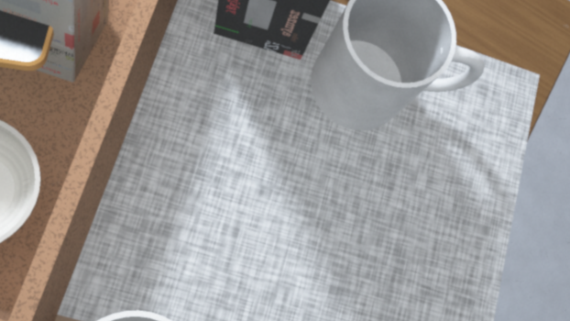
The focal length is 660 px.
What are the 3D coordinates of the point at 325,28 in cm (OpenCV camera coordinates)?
(3.2, -10.3, 51.4)

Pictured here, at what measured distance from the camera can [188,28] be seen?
49.6 cm

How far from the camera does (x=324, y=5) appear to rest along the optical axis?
41.4 cm

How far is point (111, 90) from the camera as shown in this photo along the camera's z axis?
0.401 meters

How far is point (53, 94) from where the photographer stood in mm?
468

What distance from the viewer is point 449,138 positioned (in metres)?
0.511

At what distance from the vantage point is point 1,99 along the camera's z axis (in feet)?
1.513

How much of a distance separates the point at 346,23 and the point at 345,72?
33 millimetres

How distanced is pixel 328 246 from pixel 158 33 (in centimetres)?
19.2

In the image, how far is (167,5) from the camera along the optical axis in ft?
1.508

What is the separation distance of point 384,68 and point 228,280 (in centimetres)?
20.0

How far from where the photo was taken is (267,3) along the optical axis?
0.430 meters

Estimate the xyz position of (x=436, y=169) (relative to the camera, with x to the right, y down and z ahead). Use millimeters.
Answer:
(117, 7, 503)

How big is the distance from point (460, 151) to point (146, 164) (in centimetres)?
23.8

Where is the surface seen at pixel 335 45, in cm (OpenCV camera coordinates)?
(3.3, -7.4, 42.4)

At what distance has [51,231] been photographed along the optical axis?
37.8 cm
